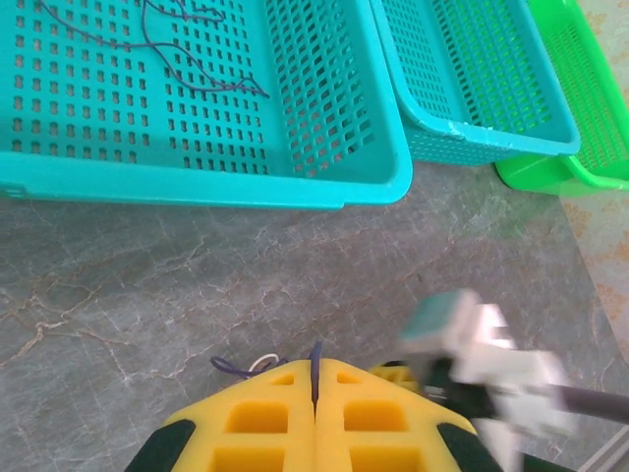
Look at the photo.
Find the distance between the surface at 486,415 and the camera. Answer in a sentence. I'd say 13.1 cm.
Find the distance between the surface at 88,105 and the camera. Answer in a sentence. I'd say 25.3 cm.
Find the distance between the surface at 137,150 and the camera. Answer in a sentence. I'd say 26.1 cm.
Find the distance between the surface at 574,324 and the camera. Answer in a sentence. I'd say 49.3 cm.
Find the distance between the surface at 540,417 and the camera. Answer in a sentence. I'd say 12.7 cm.
